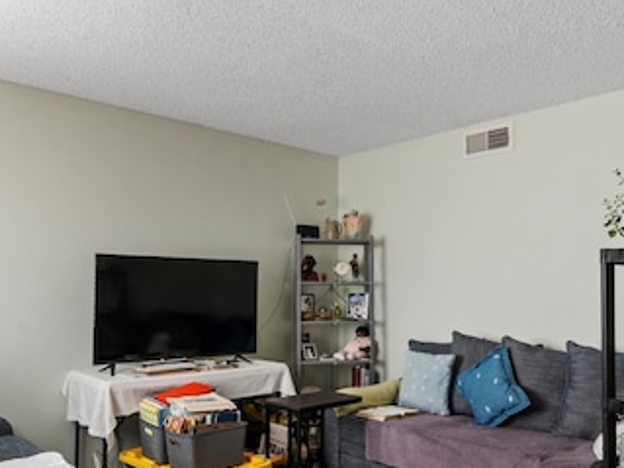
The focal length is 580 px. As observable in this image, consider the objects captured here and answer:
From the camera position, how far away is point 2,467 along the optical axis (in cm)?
233

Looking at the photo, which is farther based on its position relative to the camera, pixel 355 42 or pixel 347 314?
pixel 347 314

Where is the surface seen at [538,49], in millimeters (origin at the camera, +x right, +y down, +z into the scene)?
(1079, -862, 2810)

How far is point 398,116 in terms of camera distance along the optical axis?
3.87 metres

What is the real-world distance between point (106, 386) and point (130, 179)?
52.7 inches

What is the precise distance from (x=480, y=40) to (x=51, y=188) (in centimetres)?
245

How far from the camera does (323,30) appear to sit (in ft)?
8.65

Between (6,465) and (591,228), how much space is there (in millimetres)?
3231

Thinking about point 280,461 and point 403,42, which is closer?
point 403,42

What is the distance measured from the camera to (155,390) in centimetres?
319

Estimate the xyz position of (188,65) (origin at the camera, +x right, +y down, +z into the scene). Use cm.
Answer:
(-61, -83, 304)

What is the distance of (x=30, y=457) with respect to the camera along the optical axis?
2.52 metres

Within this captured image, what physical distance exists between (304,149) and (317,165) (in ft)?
0.63

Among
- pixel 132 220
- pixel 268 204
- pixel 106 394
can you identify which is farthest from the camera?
pixel 268 204

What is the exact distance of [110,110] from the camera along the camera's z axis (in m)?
3.70

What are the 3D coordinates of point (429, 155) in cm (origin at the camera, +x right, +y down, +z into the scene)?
(87, -56, 431)

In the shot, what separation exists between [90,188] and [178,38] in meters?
1.27

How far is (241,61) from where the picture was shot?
9.80 ft

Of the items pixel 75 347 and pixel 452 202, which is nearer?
pixel 75 347

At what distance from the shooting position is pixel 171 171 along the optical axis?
12.9 feet

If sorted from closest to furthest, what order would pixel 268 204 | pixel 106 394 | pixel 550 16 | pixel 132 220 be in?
pixel 550 16 < pixel 106 394 < pixel 132 220 < pixel 268 204

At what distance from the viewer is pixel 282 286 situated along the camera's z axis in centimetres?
449

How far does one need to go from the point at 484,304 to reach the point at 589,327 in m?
0.72
